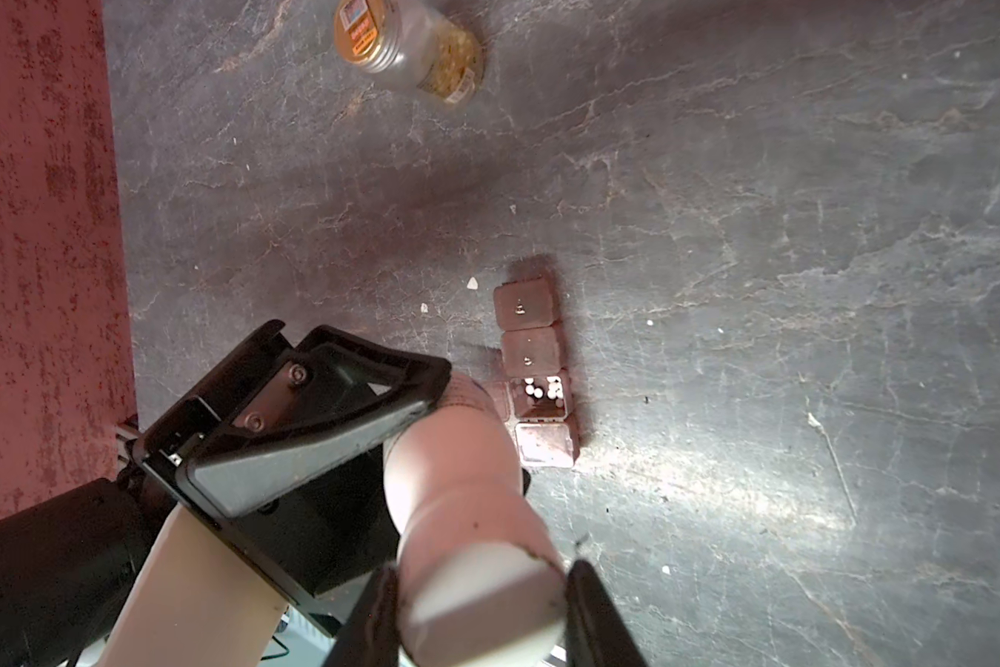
What's the camera depth reading for the small amber bottle? Answer: Roughly 0.269 m
How long is the small amber bottle in actual size? Answer: Roughly 0.096 m
